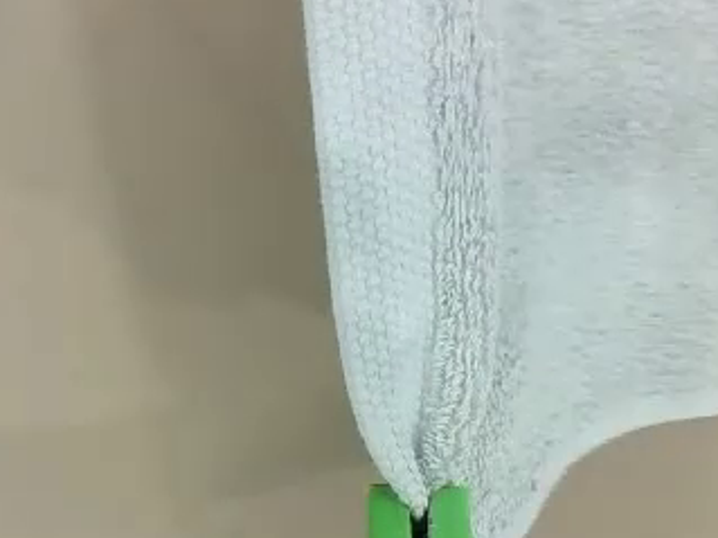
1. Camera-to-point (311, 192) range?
19.5cm from the camera.
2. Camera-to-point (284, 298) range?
20.4cm from the camera.
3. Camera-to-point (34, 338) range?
20.7cm from the camera.
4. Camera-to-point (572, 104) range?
16.8cm from the camera.
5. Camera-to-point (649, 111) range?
17.0cm from the camera.
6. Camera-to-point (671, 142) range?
17.2cm from the camera.
